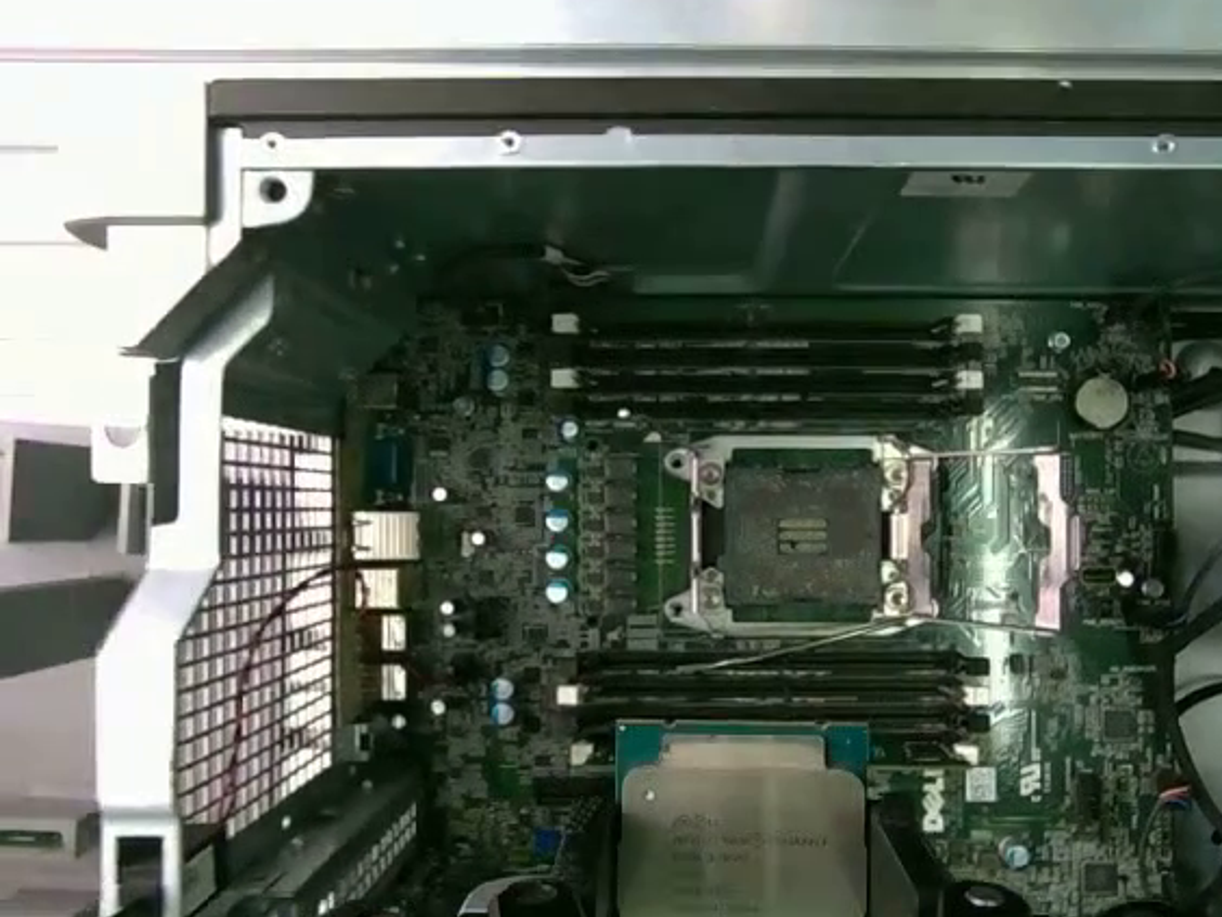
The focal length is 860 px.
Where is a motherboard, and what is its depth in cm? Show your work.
Position in the image: (878, 514)
Edges: (399, 599), (1160, 616)
Span in pixels = √((1160 − 399)² + (616 − 599)²) = 761 px
Actual span ≈ 28.4 cm
Distance = focal length × actual span ÷ span in pixels = 860 × 28.4 ÷ 761 = 32.1 cm
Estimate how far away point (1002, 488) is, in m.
0.33
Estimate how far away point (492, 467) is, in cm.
32.7
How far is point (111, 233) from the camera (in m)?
0.18
